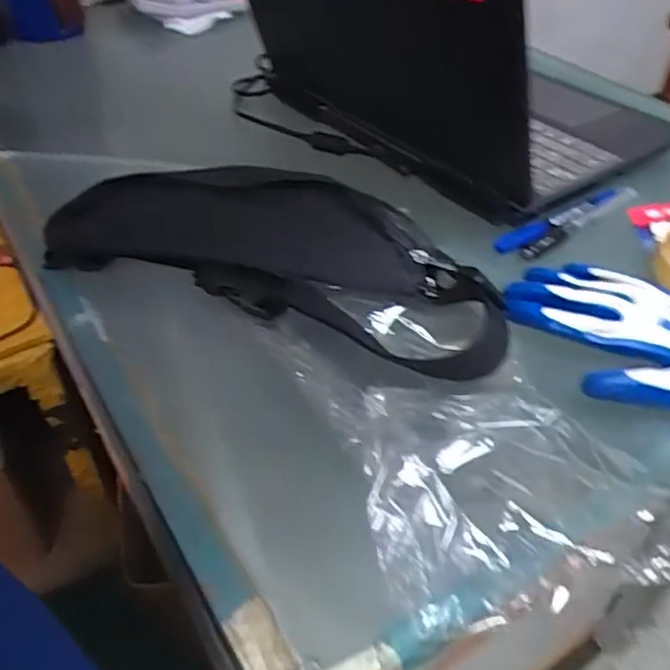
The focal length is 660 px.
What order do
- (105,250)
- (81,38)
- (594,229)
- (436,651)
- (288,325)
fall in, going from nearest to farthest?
(436,651), (288,325), (105,250), (594,229), (81,38)

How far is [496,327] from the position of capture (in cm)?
39.4

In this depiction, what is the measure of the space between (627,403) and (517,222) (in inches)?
7.41

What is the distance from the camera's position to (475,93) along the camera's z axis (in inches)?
24.78

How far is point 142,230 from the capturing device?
490 millimetres

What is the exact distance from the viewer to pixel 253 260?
1.507 feet

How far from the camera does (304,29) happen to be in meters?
0.656

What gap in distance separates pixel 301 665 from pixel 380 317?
224mm

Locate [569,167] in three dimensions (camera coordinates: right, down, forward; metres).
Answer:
(0.200, -0.143, 0.569)

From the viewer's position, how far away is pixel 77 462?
2.740 ft

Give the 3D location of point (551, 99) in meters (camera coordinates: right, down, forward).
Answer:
(0.223, -0.244, 0.685)

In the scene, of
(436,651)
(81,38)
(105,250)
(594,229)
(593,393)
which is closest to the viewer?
(436,651)

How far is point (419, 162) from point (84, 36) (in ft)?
1.854

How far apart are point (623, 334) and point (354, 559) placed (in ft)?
0.996

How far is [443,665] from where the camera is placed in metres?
0.307

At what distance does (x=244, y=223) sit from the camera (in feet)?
1.553

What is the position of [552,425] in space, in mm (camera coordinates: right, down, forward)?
(126, 52, 385)

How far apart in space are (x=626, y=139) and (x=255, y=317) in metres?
0.450

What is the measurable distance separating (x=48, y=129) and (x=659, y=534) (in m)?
0.865

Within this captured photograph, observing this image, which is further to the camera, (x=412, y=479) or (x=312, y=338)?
(x=312, y=338)

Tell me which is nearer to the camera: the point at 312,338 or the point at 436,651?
the point at 436,651

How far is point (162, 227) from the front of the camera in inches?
19.32

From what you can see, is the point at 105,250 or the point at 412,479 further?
the point at 105,250
